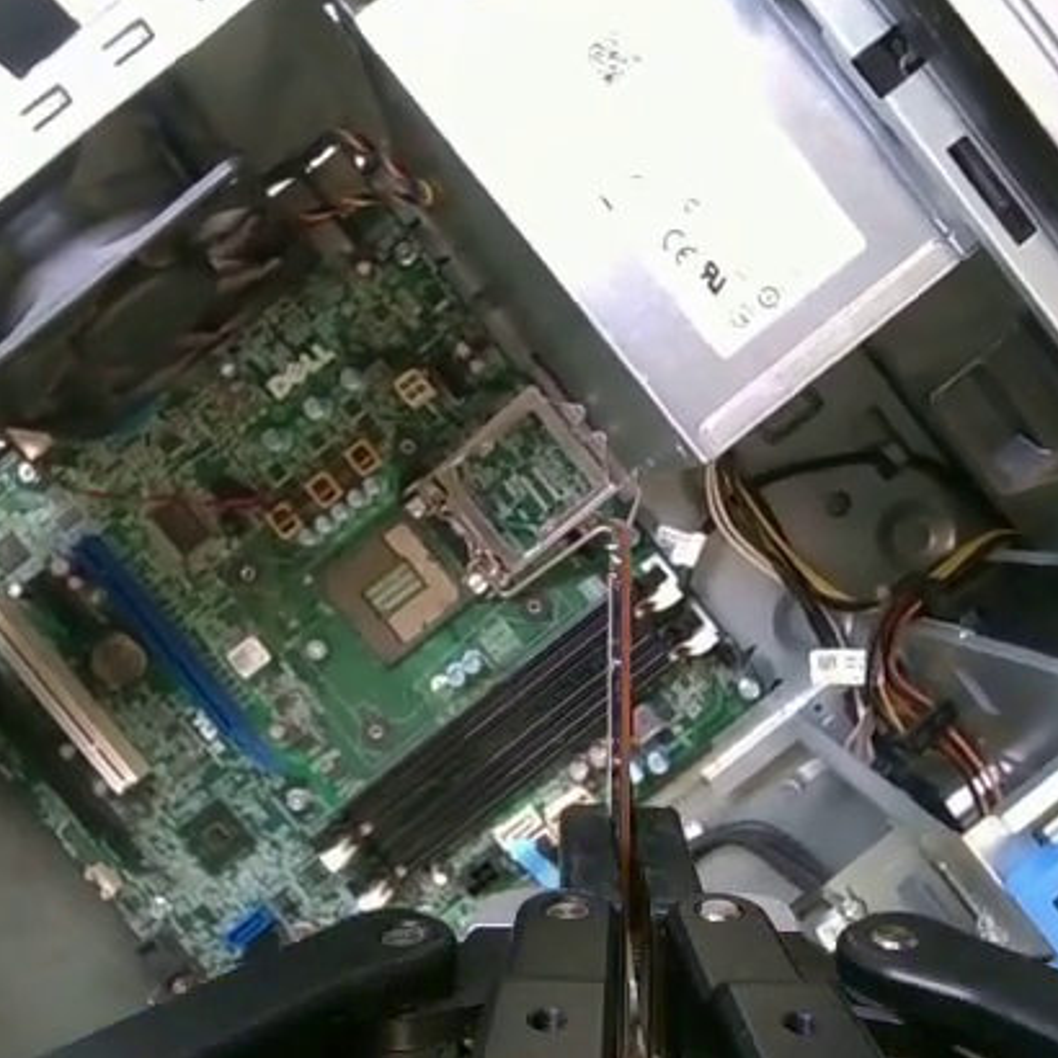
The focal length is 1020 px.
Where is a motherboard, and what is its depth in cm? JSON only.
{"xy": [274, 638], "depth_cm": 37.8}
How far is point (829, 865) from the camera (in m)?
0.40
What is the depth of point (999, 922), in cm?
26.3
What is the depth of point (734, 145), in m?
0.23
